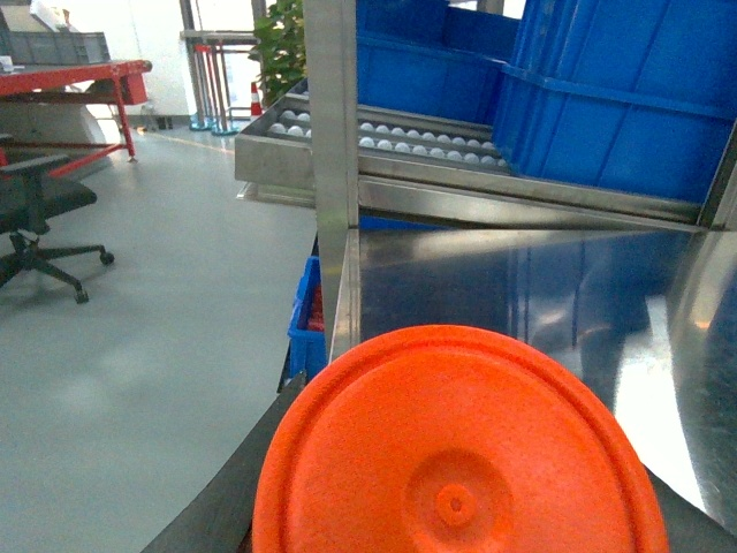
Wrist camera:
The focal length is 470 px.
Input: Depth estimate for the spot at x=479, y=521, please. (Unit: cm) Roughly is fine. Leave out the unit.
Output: 6
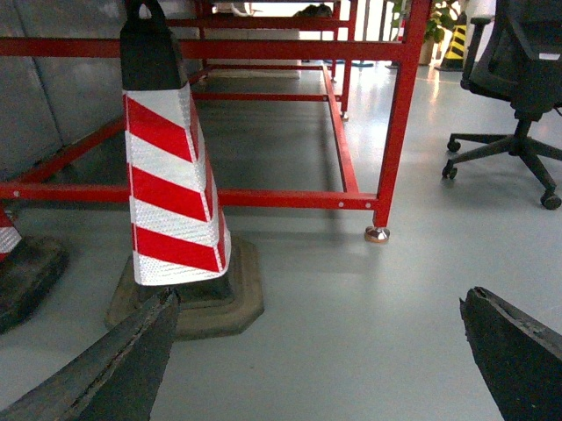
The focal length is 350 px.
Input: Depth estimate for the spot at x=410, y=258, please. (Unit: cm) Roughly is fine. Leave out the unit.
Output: 106
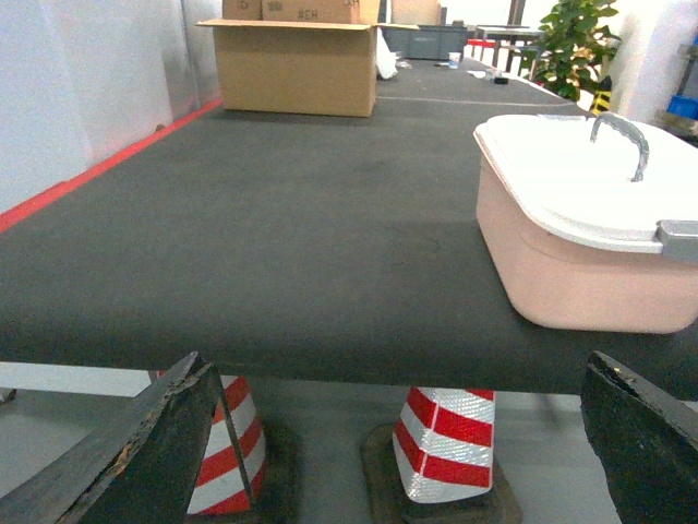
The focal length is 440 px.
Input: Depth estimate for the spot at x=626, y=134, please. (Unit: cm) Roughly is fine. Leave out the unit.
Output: 45
